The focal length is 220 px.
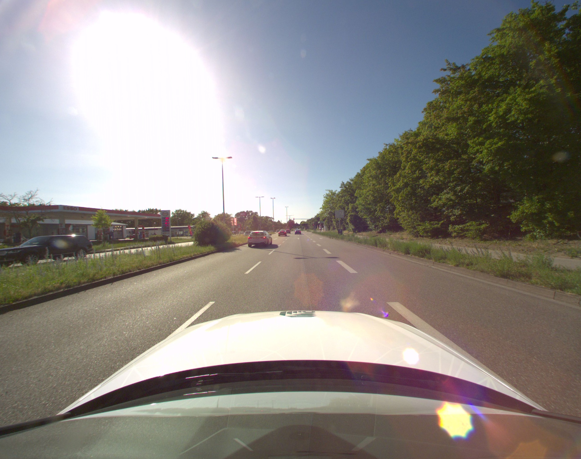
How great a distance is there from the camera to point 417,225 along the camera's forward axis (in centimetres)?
1832

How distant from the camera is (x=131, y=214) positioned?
45.5 metres

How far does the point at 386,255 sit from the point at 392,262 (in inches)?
95.0

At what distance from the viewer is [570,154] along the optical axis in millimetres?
8755

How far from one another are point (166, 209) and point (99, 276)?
141 ft

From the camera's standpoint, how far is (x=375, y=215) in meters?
28.6

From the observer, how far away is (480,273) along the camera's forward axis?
21.0ft

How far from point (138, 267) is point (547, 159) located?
16812mm

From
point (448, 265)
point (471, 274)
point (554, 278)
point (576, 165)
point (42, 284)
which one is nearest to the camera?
point (554, 278)

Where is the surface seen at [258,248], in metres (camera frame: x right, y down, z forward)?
(-2.84, 1.60, 16.97)

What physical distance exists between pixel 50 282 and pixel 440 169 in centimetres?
1735

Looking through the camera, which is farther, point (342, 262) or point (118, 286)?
point (342, 262)

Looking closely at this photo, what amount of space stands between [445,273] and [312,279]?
438cm

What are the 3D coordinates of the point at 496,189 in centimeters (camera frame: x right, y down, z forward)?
(1401, -268, 1507)

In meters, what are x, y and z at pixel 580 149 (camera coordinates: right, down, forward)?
(11.51, -3.14, 8.74)

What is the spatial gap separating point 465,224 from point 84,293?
18.3 meters

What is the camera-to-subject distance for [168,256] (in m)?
10.4

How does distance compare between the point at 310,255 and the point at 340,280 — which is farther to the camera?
the point at 310,255

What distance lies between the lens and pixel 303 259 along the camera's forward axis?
10704mm

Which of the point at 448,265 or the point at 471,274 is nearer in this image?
the point at 471,274

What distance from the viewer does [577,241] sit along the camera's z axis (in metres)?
8.48

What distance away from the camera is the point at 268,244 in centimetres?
1908

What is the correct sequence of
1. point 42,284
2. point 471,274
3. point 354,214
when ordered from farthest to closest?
point 354,214 → point 471,274 → point 42,284
